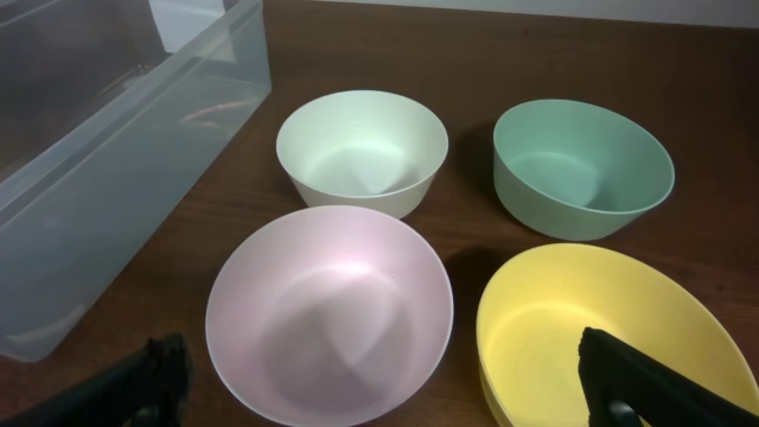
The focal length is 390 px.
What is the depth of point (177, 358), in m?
0.09
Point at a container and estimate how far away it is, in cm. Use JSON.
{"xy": [362, 141], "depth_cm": 33.2}
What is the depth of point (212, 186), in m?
0.31
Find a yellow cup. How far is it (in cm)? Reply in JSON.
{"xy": [567, 286], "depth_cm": 22.9}
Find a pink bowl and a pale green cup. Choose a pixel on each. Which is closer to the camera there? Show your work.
Pink bowl: at (330, 312), depth ≈ 23.6 cm
Pale green cup: at (584, 172), depth ≈ 31.9 cm
Compare the depths: 23.6 < 31.9
Closer: pink bowl
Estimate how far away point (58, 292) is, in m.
0.21
